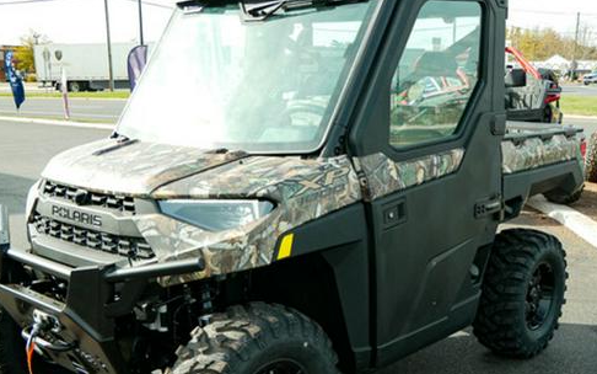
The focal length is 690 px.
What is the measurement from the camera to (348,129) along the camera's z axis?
304 centimetres

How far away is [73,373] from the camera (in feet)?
13.0

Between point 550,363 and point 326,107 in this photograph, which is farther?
point 550,363

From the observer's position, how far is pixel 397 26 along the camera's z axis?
10.5 feet

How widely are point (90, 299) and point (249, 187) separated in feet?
2.49

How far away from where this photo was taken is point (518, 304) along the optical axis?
4.24 metres

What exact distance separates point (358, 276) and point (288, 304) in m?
0.43

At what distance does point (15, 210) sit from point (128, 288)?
23.8 feet

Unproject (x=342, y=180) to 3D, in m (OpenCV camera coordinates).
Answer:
(0.19, -0.03, 3.00)

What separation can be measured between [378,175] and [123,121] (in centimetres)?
156

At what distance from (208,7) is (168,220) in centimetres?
149

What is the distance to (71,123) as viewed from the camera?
21852 millimetres

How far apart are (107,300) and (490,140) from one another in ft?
7.35

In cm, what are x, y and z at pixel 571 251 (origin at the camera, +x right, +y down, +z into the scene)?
(285, 67, 703)

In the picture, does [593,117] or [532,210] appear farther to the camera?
[593,117]

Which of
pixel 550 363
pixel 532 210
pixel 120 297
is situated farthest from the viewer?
pixel 532 210

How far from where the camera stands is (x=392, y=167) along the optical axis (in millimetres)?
3208

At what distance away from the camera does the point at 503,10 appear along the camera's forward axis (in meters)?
3.88

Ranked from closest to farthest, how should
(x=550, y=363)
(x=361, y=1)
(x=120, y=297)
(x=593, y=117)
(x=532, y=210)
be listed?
(x=120, y=297)
(x=361, y=1)
(x=550, y=363)
(x=532, y=210)
(x=593, y=117)

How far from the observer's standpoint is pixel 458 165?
3.59 m

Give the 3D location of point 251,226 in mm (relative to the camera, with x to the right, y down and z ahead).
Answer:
(-186, 157, 2716)

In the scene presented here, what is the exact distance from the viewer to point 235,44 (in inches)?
140
